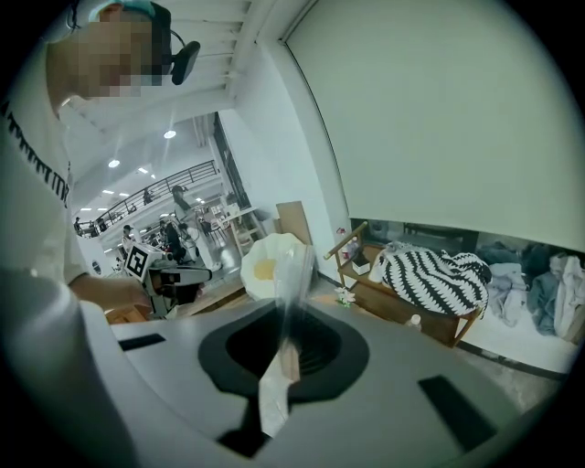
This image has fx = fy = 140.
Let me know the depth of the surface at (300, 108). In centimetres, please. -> about 86.8 centimetres
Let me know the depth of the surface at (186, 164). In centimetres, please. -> about 481.9 centimetres
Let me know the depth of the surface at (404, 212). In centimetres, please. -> about 76.4 centimetres
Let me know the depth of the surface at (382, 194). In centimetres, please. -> about 84.9 centimetres
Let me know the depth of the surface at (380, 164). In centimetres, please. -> about 76.2 centimetres
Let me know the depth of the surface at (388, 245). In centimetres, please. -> about 69.4 centimetres
